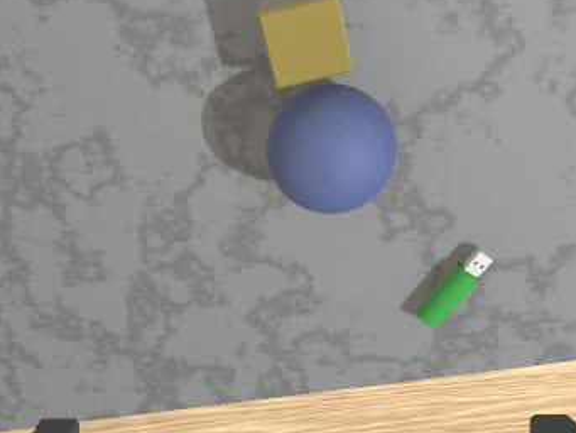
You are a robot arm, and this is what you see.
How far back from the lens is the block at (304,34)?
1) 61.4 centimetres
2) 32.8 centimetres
2
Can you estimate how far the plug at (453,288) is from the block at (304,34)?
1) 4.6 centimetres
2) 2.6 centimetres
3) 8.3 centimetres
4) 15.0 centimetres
4
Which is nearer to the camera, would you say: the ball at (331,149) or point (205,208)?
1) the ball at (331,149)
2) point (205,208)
1
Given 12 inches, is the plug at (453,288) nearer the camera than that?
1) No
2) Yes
1
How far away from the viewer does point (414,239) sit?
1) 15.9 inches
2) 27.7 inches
1
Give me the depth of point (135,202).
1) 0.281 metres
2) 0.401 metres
2
